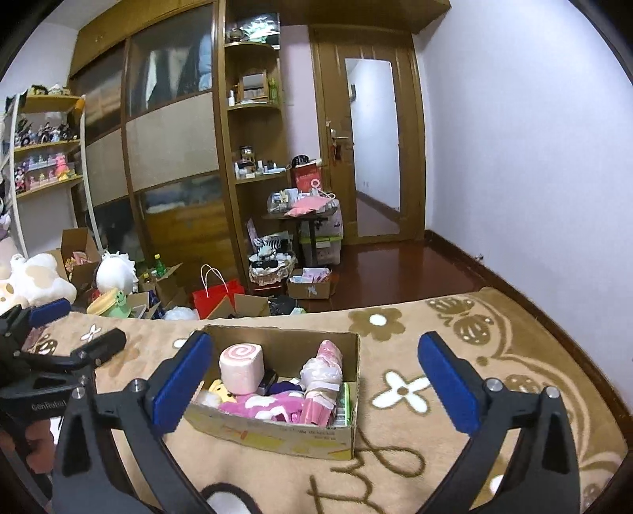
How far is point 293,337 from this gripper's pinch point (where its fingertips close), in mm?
218

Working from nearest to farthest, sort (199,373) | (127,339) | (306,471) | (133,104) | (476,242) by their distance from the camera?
(199,373) → (306,471) → (127,339) → (133,104) → (476,242)

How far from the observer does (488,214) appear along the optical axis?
49.88 inches

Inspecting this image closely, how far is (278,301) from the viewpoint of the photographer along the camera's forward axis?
3.904 feet

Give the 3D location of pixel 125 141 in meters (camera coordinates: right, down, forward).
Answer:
(-1.207, -0.770, 1.048)

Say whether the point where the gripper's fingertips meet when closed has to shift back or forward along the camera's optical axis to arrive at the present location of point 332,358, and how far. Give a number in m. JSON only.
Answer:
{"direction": "forward", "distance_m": 0.163}

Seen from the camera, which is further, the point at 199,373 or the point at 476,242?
the point at 476,242

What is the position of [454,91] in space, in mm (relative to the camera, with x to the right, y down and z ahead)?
(1017, -1249, 1239)

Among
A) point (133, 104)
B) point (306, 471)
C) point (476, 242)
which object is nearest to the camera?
point (306, 471)

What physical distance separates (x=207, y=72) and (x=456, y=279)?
2064mm

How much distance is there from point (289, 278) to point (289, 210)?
15.19 inches

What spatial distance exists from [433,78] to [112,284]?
2.572 m

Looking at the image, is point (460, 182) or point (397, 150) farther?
point (397, 150)

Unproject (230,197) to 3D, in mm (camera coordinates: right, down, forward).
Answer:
(-480, -363, 1279)

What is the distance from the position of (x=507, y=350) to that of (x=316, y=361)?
0.369 m

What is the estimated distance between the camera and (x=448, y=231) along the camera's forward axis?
1805mm

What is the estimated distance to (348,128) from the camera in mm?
1719

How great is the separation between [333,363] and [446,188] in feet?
6.287

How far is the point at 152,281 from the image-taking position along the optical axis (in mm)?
1114

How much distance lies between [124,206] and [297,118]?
4.717 ft

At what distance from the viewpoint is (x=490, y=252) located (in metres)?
1.290

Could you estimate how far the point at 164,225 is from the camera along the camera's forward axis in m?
1.386

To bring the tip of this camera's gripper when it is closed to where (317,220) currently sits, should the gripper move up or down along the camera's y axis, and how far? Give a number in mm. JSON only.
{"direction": "up", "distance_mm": 280}

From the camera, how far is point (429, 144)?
1.784 m

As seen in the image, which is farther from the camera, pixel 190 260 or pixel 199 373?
pixel 190 260

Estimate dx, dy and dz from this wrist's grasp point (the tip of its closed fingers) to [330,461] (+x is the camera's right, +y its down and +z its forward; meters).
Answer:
(0.017, 0.218, 0.106)

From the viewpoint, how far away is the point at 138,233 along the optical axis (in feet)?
4.264
